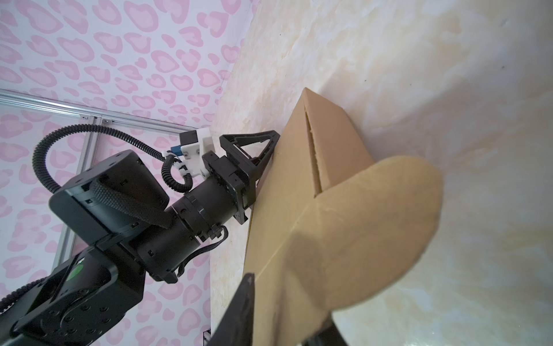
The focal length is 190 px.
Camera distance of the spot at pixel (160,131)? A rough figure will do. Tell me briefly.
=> About 83cm from the camera.
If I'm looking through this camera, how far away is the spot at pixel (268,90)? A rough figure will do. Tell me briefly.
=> The spot at pixel (268,90) sits about 38cm away.
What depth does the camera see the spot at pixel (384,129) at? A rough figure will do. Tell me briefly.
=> It's 18cm away.
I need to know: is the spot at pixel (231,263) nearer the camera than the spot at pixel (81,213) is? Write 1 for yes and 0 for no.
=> 0
